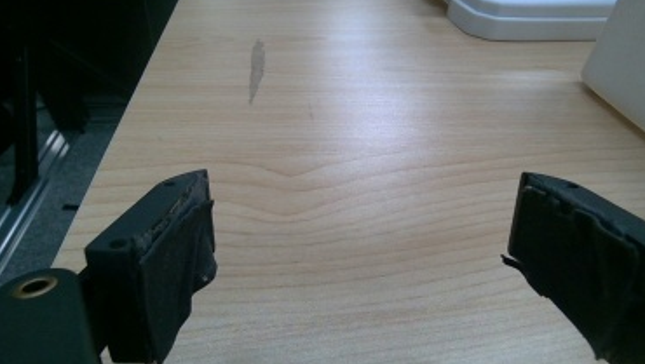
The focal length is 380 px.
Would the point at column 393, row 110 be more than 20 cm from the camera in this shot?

Yes.

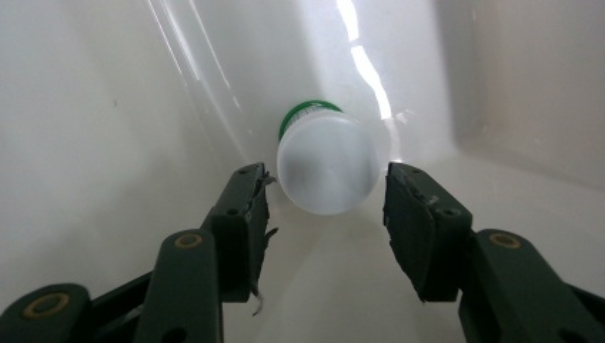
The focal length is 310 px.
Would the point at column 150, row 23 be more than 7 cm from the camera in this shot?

Yes.

